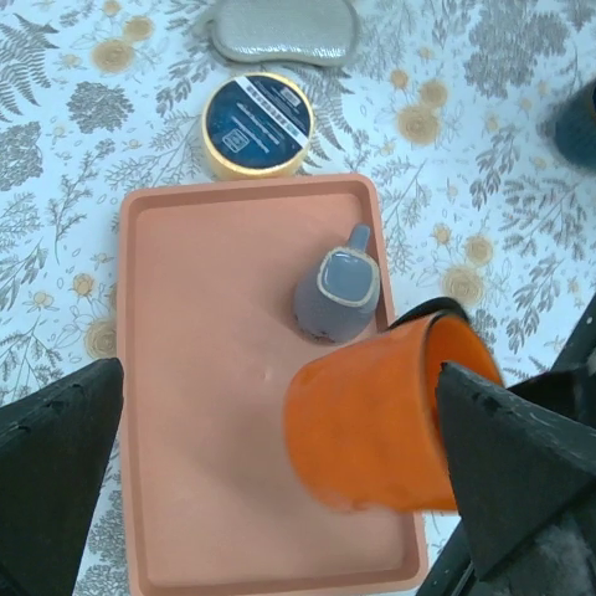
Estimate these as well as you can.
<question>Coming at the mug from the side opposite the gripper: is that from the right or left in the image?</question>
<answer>right</answer>
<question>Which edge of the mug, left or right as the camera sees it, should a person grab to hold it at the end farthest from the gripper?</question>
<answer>right</answer>
